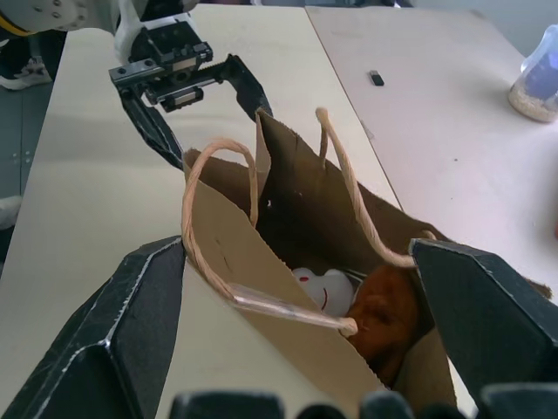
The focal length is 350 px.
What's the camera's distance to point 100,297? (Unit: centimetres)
About 6.5cm.

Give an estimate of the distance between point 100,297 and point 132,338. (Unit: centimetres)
About 1.0cm.

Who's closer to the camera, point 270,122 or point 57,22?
Point 270,122.

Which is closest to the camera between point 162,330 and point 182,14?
Point 162,330.

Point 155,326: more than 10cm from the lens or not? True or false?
False.

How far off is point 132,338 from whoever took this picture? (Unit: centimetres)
About 6.4cm.

